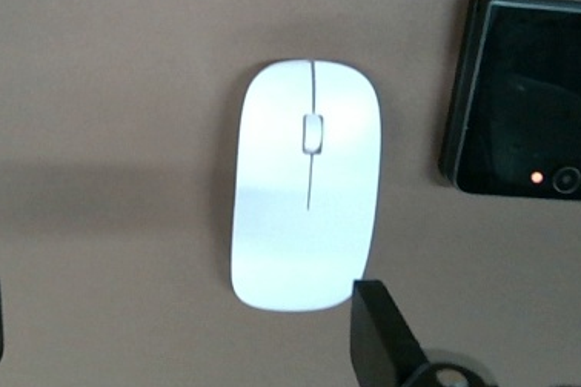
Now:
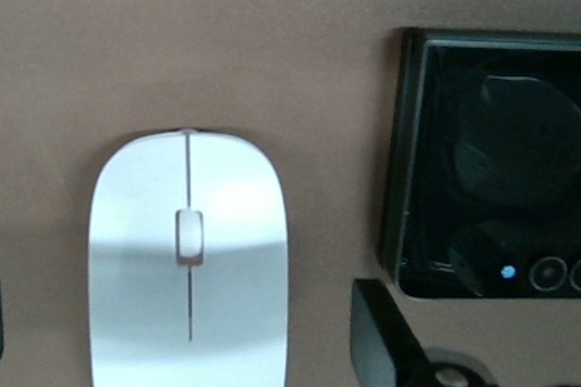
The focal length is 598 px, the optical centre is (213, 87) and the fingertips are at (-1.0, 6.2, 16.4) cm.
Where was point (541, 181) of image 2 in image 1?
[566, 111]
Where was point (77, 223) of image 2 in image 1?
[223, 126]
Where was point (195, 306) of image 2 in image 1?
[313, 186]
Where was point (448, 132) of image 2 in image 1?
[499, 71]
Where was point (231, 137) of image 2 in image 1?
[344, 65]
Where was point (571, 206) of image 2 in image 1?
out of view
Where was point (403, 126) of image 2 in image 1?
[466, 65]
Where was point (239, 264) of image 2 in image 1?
[345, 157]
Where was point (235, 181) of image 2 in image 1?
[346, 96]
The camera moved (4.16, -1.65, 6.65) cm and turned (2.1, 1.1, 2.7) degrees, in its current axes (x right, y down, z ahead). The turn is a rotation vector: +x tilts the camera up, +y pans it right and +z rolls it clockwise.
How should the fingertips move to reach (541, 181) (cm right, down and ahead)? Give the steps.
Same point in image 1: (566, 111)
Lens distortion: small
Without the rotation = (566, 111) rotated by (-2.1, -1.1, -2.7) degrees = (552, 116)
Disparity in y = 116 - 181 = -65 px
Pixels from centre = 116 - 87 = 29 px
Depth = (focal length * move down - pixels from centre * move ahead) / disparity = (598 * (-1.65) - 29 * 6.65) / (-65) = (-986.7 - 192.85) / (-65) = -1179.55 / (-65) = 18.1 cm
Right of the camera = (x - centre x) * depth / focal length = (541 - 213) * 18.1 / 598 = 9.9 cm
Down from the camera = (y - centre y) * depth / focal length = (181 - 87) * 18.1 / 598 = 2.8 cm
Offset = (right, down, depth) - fingertips = (9.9, 2.8, 18.1) - (-1.0, 6.2, 16.4) = (10.9, -3.4, 1.7) cm
Would the fingertips close on that exact spot? no
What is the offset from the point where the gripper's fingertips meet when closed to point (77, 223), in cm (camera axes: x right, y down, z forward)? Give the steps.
Same point in image 1: (223, 126)
Lens distortion: small
Without the rotation = (223, 126) rotated by (-2.1, -1.1, -2.7) degrees = (214, 148)
Disparity in x = 214 - 77 = 137 px
Pixels from centre = 214 - 213 = 1 px
Depth = (focal length * move right - pixels from centre * move ahead) / disparity = (598 * 4.16 - 1 * 6.65) / 137 = (2487.68 - 6.65) / 137 = 2481.03 / 137 = 18.1 cm
Right of the camera = (x - centre x) * depth / focal length = (77 - 213) * 18.1 / 598 = -4.1 cm
Down from the camera = (y - centre y) * depth / focal length = (223 - 87) * 18.1 / 598 = 4.1 cm
Offset = (right, down, depth) - fingertips = (-4.1, 4.1, 18.1) - (-1.0, 6.2, 16.4) = (-3.1, -2.1, 1.7) cm
Would the fingertips close on that exact spot? no
